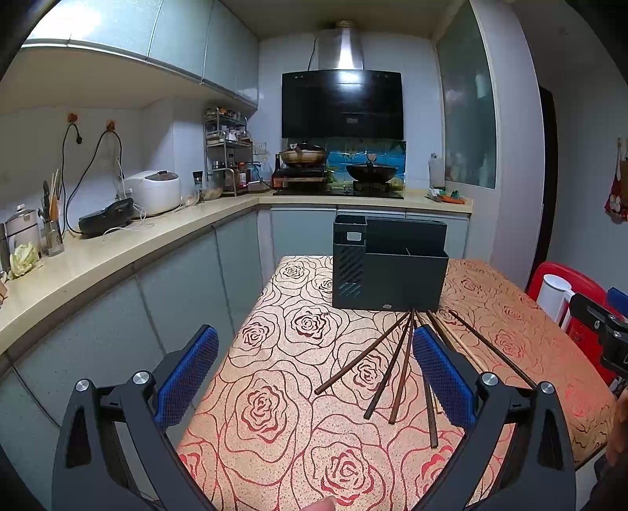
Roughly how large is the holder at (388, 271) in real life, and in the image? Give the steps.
Actual size ~ 17.3 cm
Opposite edges: (388, 311), (392, 218)
Size in the image = sqrt((392 - 388)**2 + (311 - 218)**2) = 93 px
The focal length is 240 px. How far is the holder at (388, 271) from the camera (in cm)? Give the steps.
Depth = focal length * actual size / size in the image = 240 * 17.3 / 93 = 44.6 cm
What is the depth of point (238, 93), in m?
1.260
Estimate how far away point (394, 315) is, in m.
0.425
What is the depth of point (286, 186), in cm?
163.0
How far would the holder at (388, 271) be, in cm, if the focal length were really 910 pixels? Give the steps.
Depth = focal length * actual size / size in the image = 910 * 17.3 / 93 = 169.3 cm
